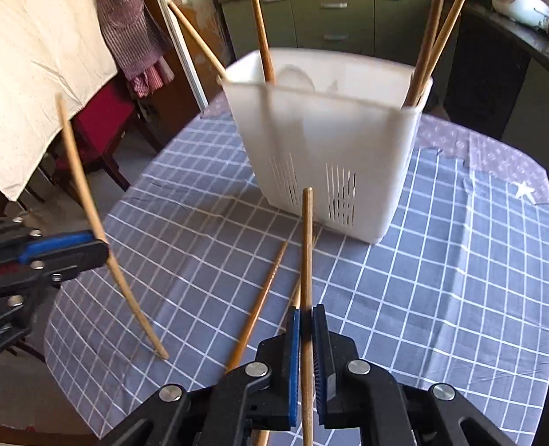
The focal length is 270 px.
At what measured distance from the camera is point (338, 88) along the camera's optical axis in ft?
0.637

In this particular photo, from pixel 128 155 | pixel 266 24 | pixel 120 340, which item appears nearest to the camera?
pixel 120 340

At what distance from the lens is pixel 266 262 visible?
0.267m

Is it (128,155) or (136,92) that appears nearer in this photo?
(136,92)

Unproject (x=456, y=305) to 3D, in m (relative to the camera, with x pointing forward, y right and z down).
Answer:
(0.201, 0.165, 0.073)

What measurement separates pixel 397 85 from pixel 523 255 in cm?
23.1

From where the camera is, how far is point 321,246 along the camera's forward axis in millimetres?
265

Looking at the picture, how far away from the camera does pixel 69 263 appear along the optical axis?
12.2 centimetres

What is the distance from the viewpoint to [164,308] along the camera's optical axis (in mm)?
262

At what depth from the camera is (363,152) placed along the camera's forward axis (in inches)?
6.44

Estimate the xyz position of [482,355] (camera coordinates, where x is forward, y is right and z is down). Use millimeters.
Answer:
(169, 183, 114)

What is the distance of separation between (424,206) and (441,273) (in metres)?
0.081

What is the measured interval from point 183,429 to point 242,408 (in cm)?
1.8

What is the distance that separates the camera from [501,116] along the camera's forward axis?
738 mm

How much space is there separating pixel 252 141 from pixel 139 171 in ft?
5.298

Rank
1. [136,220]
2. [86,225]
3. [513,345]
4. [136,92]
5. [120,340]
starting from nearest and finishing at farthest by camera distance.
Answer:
1. [513,345]
2. [120,340]
3. [136,220]
4. [136,92]
5. [86,225]

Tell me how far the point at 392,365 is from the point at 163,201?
33.1 centimetres

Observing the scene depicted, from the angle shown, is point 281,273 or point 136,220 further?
point 136,220

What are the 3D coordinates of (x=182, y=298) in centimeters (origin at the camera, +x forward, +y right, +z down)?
(26.4, -9.6, 7.5)

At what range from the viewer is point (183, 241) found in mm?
305

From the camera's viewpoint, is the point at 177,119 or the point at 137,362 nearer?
the point at 137,362

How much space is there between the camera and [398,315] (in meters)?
0.211

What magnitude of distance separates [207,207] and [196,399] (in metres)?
0.275
